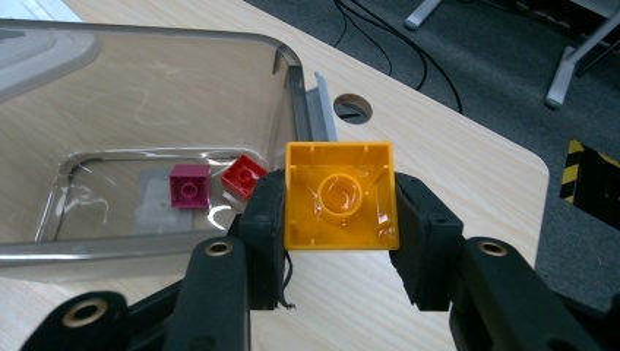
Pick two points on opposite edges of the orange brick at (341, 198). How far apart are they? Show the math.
Real size ≈ 3.1 cm
Edges: (341, 142), (341, 249)
Size in the image = 249 - 142 = 107 px
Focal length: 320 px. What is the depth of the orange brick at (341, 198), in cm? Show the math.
Distance = focal length * real size / size in the image = 320 * 3.1 / 107 = 9.3 cm
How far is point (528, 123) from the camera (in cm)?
139.2
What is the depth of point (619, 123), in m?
1.499
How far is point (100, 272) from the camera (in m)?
0.238
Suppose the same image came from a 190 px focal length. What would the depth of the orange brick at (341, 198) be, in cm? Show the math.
Distance = focal length * real size / size in the image = 190 * 3.1 / 107 = 5.5 cm
